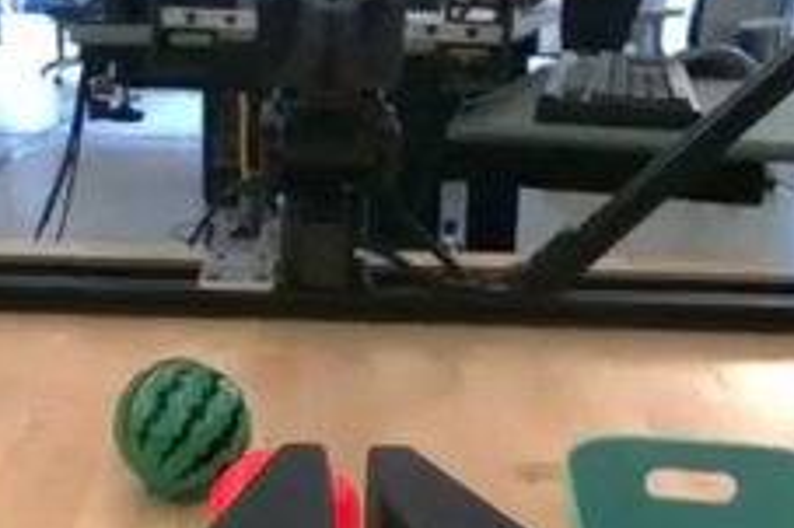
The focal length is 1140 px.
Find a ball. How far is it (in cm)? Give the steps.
Pixel: (183, 424)
Edge pixels: (134, 470), (225, 379)
Apparent span = sqrt((225 - 134)^2 + (470 - 379)^2) = 129 px
Physical span ≈ 5.9 cm
Distance from the camera = focal length * physical span / apparent span = 1140 * 5.9 / 129 = 52.1 cm
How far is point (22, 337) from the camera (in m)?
0.74
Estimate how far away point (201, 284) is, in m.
0.79
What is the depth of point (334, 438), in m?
0.59
